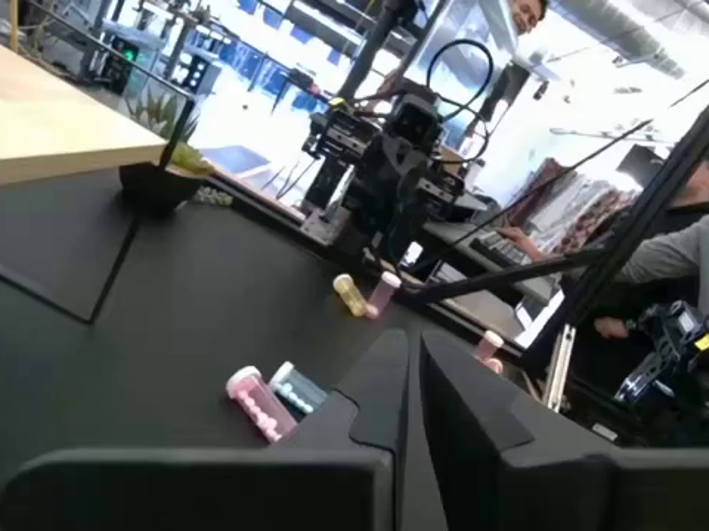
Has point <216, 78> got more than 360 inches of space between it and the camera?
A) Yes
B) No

B) No

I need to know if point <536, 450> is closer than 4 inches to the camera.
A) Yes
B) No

A) Yes

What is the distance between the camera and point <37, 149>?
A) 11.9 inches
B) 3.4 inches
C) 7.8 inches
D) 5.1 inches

C) 7.8 inches

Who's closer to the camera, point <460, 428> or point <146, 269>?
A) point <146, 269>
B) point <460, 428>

B) point <460, 428>

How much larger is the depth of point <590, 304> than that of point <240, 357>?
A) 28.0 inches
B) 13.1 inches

B) 13.1 inches

